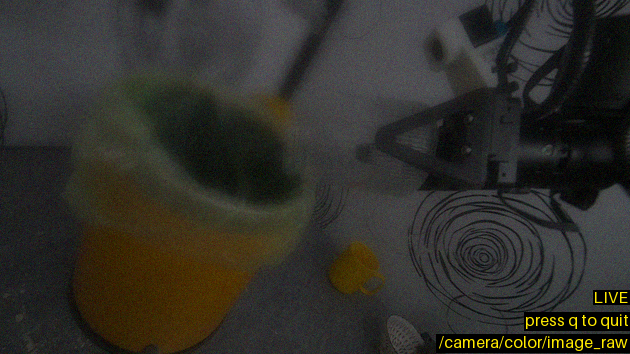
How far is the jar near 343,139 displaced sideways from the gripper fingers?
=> Right: 1.8 in.
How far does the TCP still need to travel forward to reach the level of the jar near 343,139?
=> 6.3 in.
